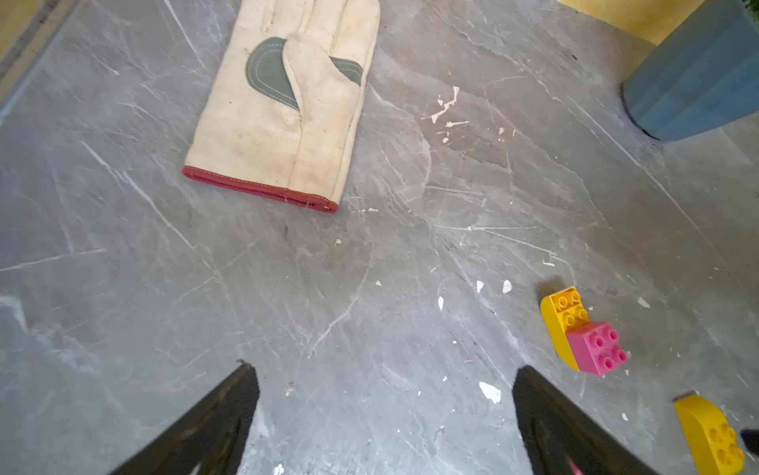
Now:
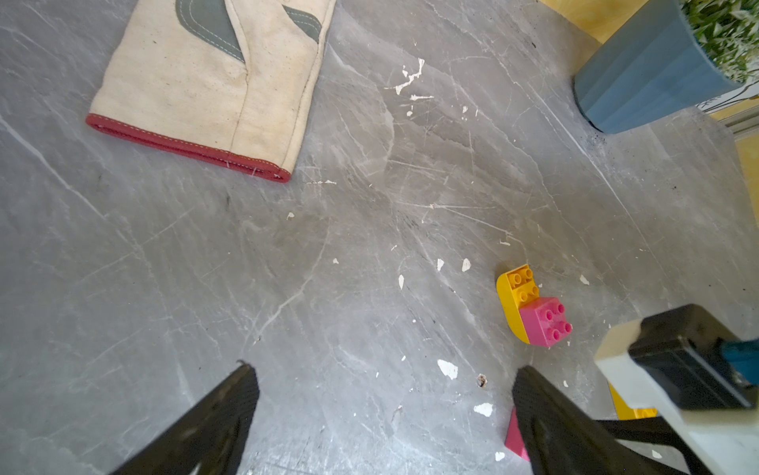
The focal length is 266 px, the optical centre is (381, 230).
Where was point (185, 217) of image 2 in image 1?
[253, 246]
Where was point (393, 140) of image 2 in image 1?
[430, 167]
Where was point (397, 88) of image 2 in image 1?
[433, 117]
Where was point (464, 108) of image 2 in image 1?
[500, 129]
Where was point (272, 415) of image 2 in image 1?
[324, 424]
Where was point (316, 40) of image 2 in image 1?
[358, 84]
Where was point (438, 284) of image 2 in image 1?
[478, 306]
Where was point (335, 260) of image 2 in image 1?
[377, 282]
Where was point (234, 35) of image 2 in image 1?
[290, 88]
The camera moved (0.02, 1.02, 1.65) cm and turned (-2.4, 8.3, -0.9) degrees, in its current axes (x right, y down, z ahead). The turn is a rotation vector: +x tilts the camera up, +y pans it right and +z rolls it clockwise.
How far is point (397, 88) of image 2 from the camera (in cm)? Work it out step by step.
Same point in image 1: (433, 117)
Lens distortion: small, but non-square pixels can throw off triangulation
Estimated depth: about 27.9 cm
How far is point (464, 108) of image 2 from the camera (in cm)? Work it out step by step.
Same point in image 1: (500, 129)
Lens distortion: small, but non-square pixels can throw off triangulation
Estimated depth: about 30.7 cm
